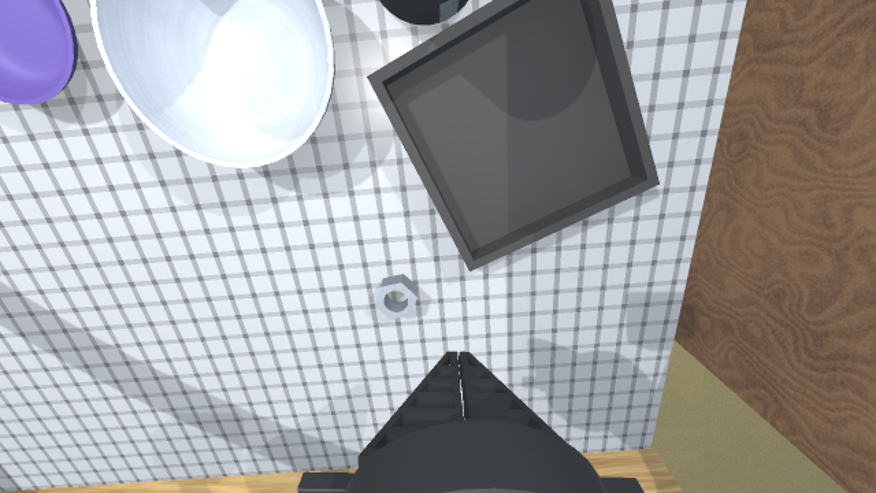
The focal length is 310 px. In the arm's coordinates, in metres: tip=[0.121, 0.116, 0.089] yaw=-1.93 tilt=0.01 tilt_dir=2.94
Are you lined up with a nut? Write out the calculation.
Nut: at (397, 306)
Where the gripper would land: (450, 272)
Error right in the picture: about -0.045 m
Error up in the picture: about -0.031 m
Picture right, in the arm's axes = (cos(yaw), sin(yaw)) = (cos(-1.93), sin(-1.93)) = (-0.352, -0.936)
Picture up, in the arm's axes = (-sin(yaw), cos(yaw)) = (0.936, -0.352)
Move = error right * picture right + error up * picture up = -0.045 * (-0.352, -0.936) + (-0.031) * (0.936, -0.352) = (-0.013, 0.053) m
New position = tip + move = (0.121, 0.116) + (-0.013, 0.053) = (0.108, 0.169) m
Distance to move = sqrt((-0.013)^2 + 0.053^2) = 0.055 m
Lined up (within 0.02 m)? 0.055 >= 0.02, so no
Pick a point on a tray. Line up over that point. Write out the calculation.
Tray: at (520, 121)
Where the gripper would land: (450, 272)
Error right in the picture: about 0.046 m
Error up in the picture: about 0.122 m
Picture right, in the arm's axes = (cos(yaw), sin(yaw)) = (cos(-1.93), sin(-1.93)) = (-0.352, -0.936)
Picture up, in the arm's axes = (-sin(yaw), cos(yaw)) = (0.936, -0.352)
Move = error right * picture right + error up * picture up = 0.046 * (-0.352, -0.936) + 0.122 * (0.936, -0.352) = (0.098, -0.086) m
New position = tip + move = (0.121, 0.116) + (0.098, -0.086) = (0.219, 0.030) m
Distance to move = sqrt(0.098^2 + (-0.086)^2) = 0.130 m
Lined up to begin with (within 0.02 m)? 0.130 >= 0.02, so no
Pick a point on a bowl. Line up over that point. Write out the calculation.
Bowl: at (221, 73)
Where the gripper would land: (450, 272)
Error right in the picture: about -0.163 m
Error up in the picture: about 0.147 m
Picture right, in the arm's axes = (cos(yaw), sin(yaw)) = (cos(-1.93), sin(-1.93)) = (-0.352, -0.936)
Picture up, in the arm's axes = (-sin(yaw), cos(yaw)) = (0.936, -0.352)
Move = error right * picture right + error up * picture up = -0.163 * (-0.352, -0.936) + 0.147 * (0.936, -0.352) = (0.195, 0.101) m
New position = tip + move = (0.121, 0.116) + (0.195, 0.101) = (0.316, 0.217) m
Distance to move = sqrt(0.195^2 + 0.101^2) = 0.220 m
Lined up to begin with (within 0.02 m)? 0.220 >= 0.02, so no
